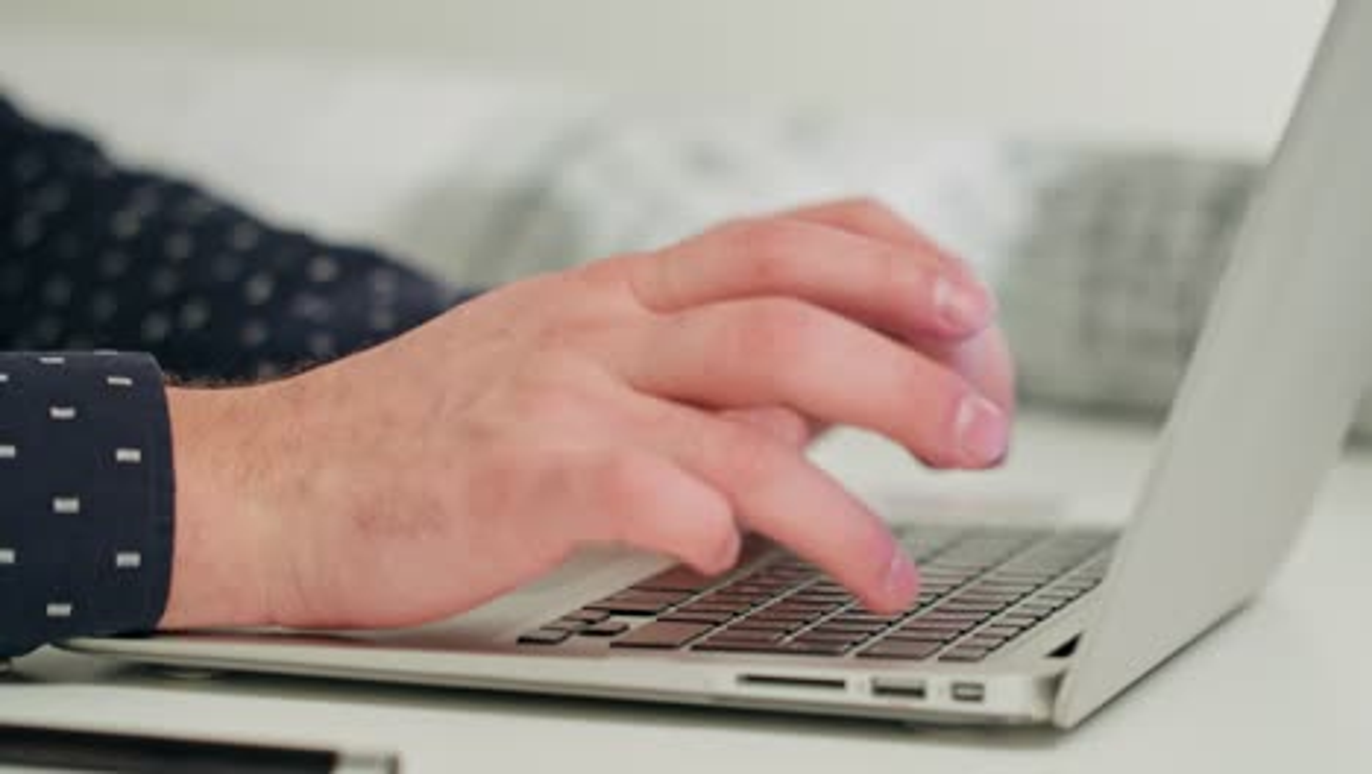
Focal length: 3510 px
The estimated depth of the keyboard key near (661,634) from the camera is 826 mm.
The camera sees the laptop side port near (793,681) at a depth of 785 mm.
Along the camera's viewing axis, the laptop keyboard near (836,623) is 836 mm out.
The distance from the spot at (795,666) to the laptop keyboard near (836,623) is 52 mm.
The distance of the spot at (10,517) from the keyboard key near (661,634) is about 159 mm.
